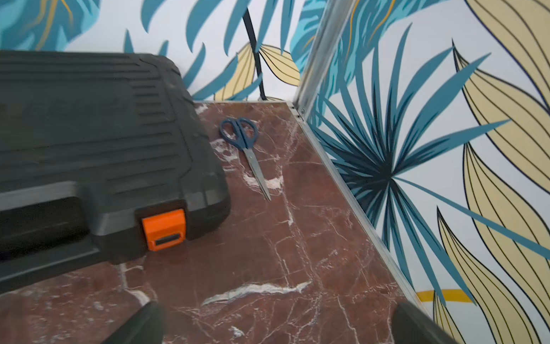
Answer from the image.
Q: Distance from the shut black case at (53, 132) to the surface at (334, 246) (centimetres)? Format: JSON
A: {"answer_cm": 34.9}
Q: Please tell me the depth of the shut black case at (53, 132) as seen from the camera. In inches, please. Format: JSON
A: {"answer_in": 9.5}
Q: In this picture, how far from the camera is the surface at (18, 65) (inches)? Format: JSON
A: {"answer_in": 11.1}
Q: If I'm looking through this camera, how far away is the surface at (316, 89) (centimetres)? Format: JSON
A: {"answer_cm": 54.5}
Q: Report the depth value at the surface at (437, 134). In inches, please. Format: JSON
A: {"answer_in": 12.9}
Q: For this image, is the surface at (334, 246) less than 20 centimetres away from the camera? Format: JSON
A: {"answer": false}
